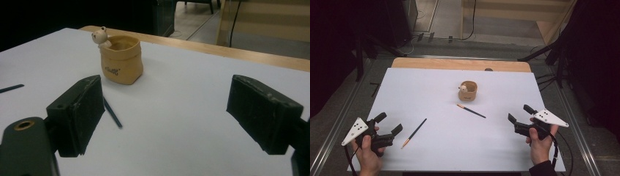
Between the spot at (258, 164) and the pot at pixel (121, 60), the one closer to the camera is the spot at (258, 164).
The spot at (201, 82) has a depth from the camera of 0.315m.
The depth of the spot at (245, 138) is 0.213m.
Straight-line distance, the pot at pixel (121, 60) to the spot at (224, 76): 0.209m.
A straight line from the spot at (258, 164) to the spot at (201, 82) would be 0.167m long.
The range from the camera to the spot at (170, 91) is 0.298m.
